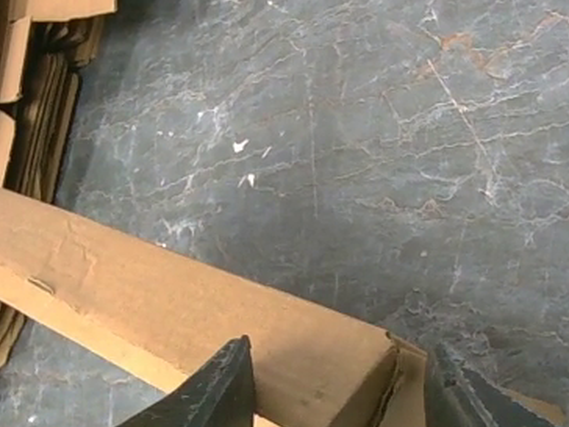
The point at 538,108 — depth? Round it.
28 cm.
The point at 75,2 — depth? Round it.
46 cm.
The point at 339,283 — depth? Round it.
32 cm.
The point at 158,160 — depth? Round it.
44 cm.
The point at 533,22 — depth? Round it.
30 cm.
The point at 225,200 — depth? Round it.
39 cm.
